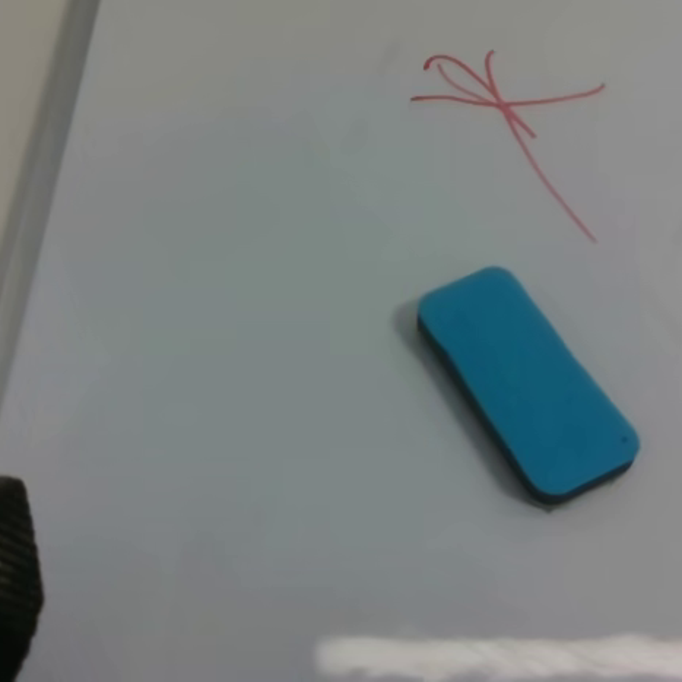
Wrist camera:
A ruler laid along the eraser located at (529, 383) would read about 10.4 cm.
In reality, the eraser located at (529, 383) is 4.8 cm wide.
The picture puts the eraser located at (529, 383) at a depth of 37.0 cm.
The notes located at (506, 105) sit 45.1 cm from the camera.
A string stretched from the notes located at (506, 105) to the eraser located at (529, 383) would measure 15.8 cm.
